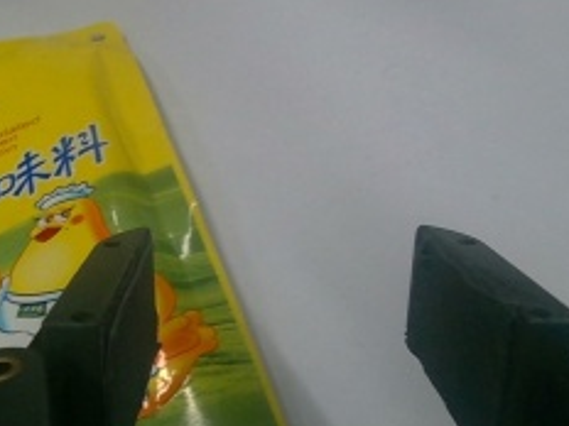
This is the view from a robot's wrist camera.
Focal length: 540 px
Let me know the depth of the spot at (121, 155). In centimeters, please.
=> around 17.0 centimeters
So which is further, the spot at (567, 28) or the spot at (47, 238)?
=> the spot at (567, 28)
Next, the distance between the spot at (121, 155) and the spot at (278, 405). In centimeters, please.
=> around 9.2 centimeters
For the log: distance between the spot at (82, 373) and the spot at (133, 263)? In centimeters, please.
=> around 2.3 centimeters
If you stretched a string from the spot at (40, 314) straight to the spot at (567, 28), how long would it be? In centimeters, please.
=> around 23.1 centimeters
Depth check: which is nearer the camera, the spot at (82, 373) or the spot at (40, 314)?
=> the spot at (82, 373)
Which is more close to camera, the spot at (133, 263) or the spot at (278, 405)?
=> the spot at (133, 263)
